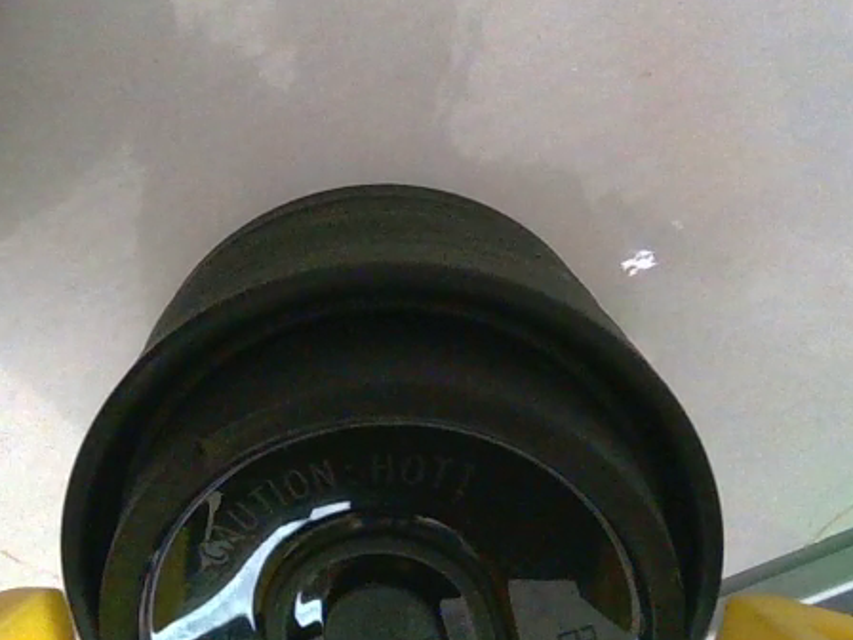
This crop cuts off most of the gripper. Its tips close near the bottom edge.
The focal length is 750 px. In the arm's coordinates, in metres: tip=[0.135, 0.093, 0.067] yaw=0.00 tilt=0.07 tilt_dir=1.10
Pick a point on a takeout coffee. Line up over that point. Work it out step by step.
Takeout coffee: at (389, 532)
Going straight down, the gripper lands at: (395, 627)
Error right in the image ≈ -0.001 m
Error up in the image ≈ 0.016 m
Image right, in the arm's axes = (cos(yaw), sin(yaw)) = (cos(0.00), sin(0.00)) = (1.000, 0.000)
Image up, in the arm's axes = (-sin(yaw), cos(yaw)) = (0.000, 1.000)
Move = error right * image right + error up * image up = -0.001 * (1.000, 0.000) + 0.016 * (0.000, 1.000) = (-0.001, 0.016) m
New position = tip + move = (0.135, 0.093) + (-0.001, 0.016) = (0.134, 0.109) m
Distance to move = sqrt((-0.001)^2 + 0.016^2) = 0.016 m
Lined up before moving (within 0.02 m)? 0.016 < 0.02, so yes
